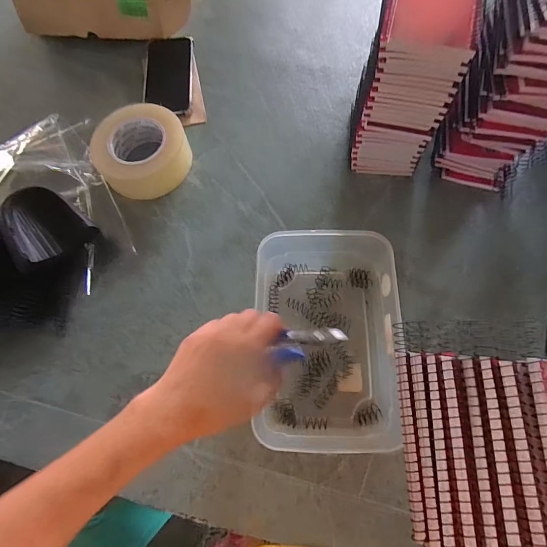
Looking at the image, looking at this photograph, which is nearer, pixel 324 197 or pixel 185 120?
pixel 324 197

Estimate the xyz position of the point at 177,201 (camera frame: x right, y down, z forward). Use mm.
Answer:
(-143, -107, 519)

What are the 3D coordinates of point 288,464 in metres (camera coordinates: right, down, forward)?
(0.017, 0.213, 0.390)

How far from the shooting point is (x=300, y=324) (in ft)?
1.397

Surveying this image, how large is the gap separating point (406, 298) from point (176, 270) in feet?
1.013

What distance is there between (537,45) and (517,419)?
0.349 metres

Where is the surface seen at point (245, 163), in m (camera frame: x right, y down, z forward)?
(-0.043, -0.171, 0.537)

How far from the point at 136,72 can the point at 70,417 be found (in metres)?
0.592

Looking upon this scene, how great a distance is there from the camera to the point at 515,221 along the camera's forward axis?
1.592ft

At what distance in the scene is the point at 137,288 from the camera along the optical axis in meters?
0.473

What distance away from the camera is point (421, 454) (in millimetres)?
249

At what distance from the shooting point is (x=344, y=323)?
1.390 feet

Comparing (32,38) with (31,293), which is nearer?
(31,293)

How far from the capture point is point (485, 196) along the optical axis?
0.500 metres

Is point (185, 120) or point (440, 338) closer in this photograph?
point (440, 338)

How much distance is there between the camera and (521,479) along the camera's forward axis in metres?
0.212

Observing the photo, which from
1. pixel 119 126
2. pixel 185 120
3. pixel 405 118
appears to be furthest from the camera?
pixel 185 120

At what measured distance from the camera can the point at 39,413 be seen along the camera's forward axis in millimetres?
422

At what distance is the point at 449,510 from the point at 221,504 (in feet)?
0.824

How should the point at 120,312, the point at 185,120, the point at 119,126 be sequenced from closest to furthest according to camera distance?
the point at 120,312 → the point at 119,126 → the point at 185,120

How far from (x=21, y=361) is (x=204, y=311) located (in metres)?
0.241

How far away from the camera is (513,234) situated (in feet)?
1.574

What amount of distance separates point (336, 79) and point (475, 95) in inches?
10.08
